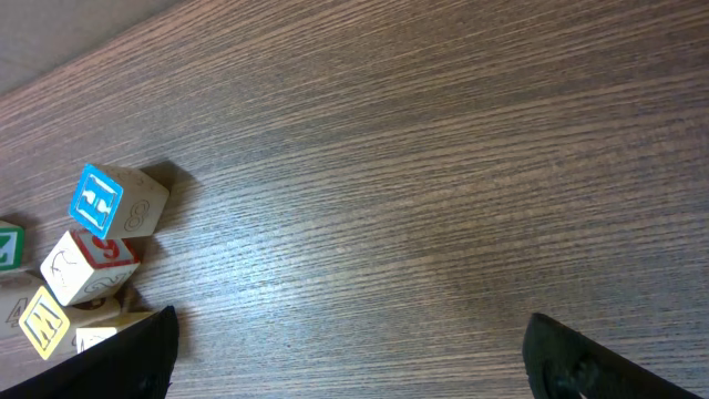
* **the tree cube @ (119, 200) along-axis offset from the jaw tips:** 0.09 meters
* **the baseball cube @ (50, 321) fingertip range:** 0.19 meters
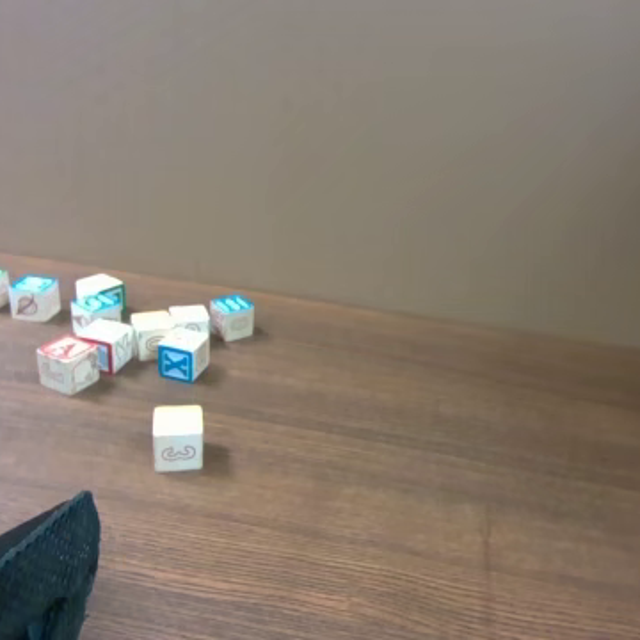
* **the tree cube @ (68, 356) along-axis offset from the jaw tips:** 0.30 meters
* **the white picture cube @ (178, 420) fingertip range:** 0.30 meters
